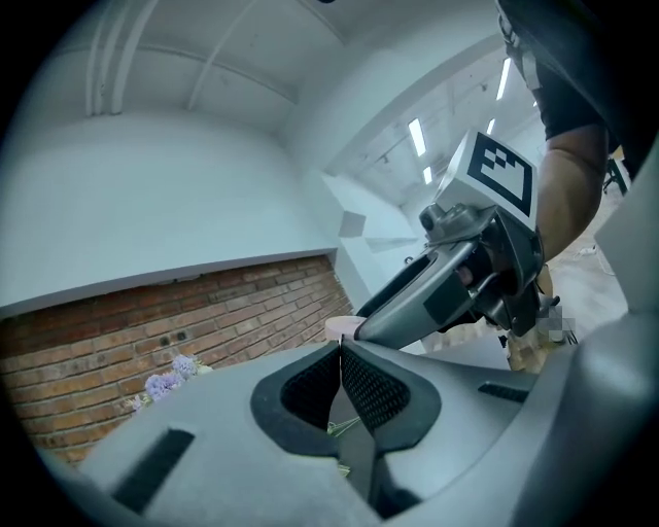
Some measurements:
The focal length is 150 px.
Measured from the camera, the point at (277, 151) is 1.36m away.
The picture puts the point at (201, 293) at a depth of 0.55m.
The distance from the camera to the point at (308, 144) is 1.36m.
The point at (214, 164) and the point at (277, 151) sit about 0.84m from each other.
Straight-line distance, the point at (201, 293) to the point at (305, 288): 0.58m.
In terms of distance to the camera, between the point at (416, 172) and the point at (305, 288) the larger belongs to the point at (416, 172).
